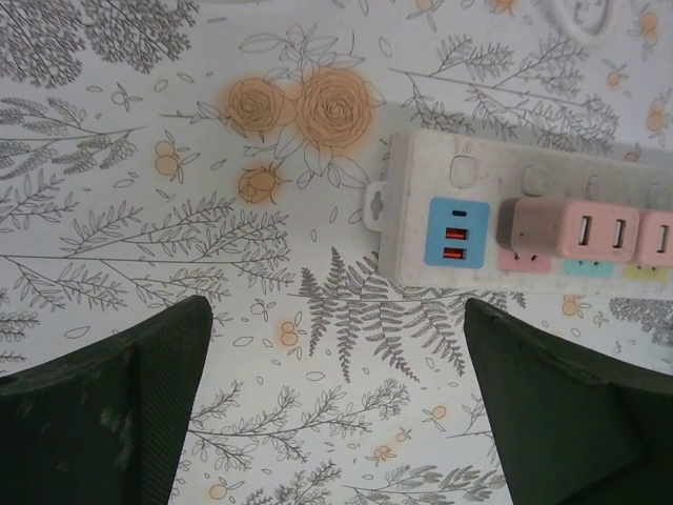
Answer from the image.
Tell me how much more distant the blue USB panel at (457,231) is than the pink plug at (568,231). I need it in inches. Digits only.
1.6
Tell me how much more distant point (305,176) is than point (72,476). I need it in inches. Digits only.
5.7
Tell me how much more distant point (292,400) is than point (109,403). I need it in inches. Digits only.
5.7
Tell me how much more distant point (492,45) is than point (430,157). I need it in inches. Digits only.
1.3
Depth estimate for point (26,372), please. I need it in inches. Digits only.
3.1
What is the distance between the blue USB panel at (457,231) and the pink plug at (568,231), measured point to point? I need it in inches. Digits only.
2.1
